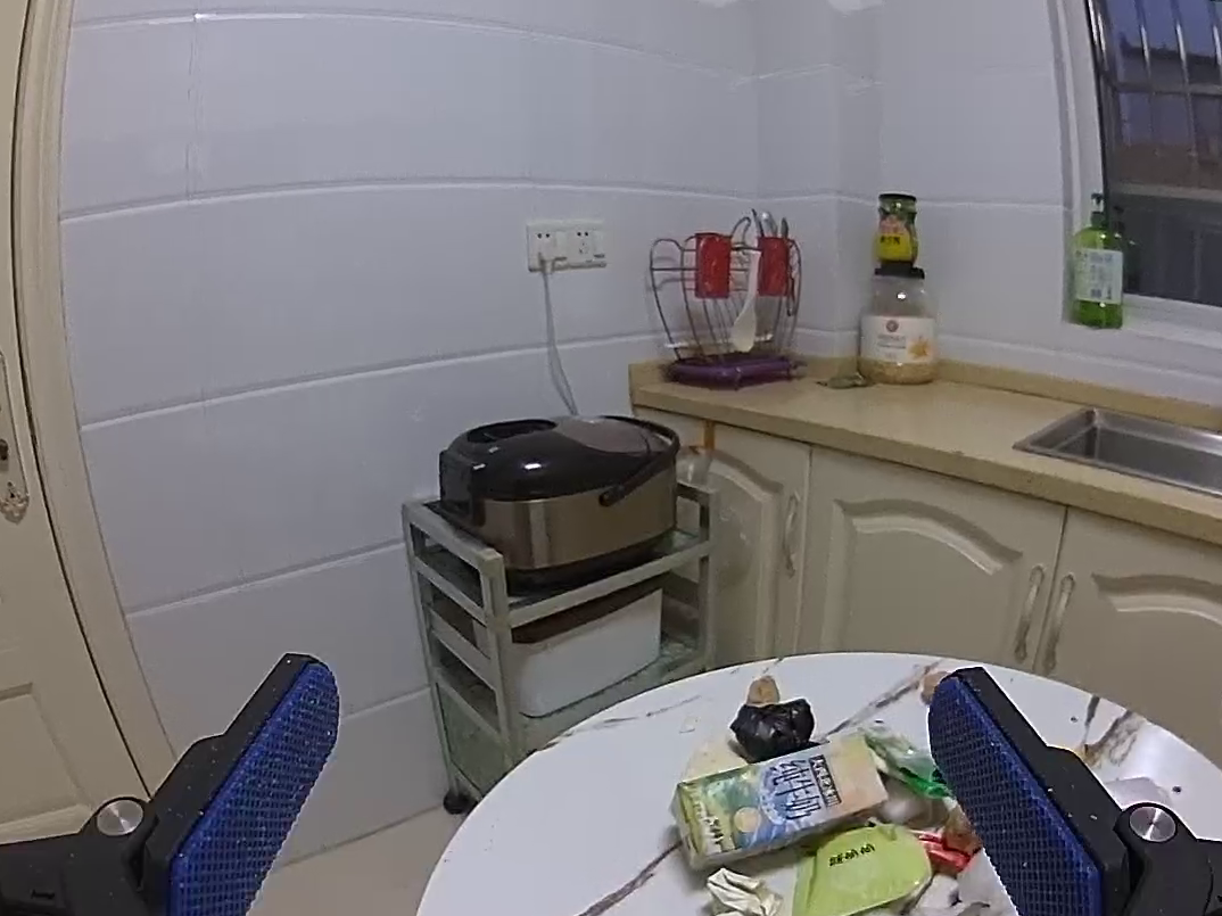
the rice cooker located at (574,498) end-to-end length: 371 millimeters
